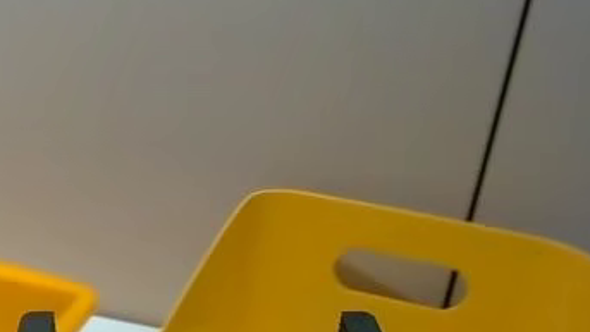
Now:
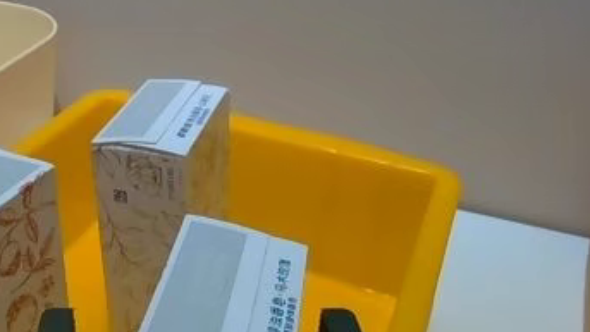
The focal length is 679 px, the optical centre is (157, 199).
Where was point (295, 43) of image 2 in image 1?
[10, 192]
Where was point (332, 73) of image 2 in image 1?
[41, 216]
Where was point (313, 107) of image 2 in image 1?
[29, 244]
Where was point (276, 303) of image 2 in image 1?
out of view
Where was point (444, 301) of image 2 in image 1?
out of view
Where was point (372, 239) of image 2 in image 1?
out of view
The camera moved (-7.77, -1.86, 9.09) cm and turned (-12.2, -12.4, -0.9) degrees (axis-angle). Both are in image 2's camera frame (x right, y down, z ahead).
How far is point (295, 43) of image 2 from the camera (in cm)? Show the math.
Match in image 1: (10, 192)
Lens distortion: small
Corrected for the turn = (10, 192) rotated by (12.2, 12.4, 0.9) degrees = (159, 45)
Disparity in x = 159 - 295 = -136 px
Pixels from centre = 159 - 157 = 2 px
Depth = (focal length * move right - pixels from centre * move ahead) / disparity = (679 * (-7.77) - 2 * 9.09) / (-136) = (-5275.83 - 18.18) / (-136) = -5294.01 / (-136) = 38.9 cm
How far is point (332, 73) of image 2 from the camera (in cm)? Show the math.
Match in image 1: (41, 216)
Lens distortion: small
Corrected for the turn = (41, 216) rotated by (12.2, 12.4, 0.9) degrees = (190, 69)
Disparity in x = 190 - 332 = -142 px
Pixels from centre = 190 - 157 = 33 px
Depth = (focal length * move right - pixels from centre * move ahead) / disparity = (679 * (-7.77) - 33 * 9.09) / (-142) = (-5275.83 - 299.97) / (-142) = -5575.8 / (-142) = 39.3 cm
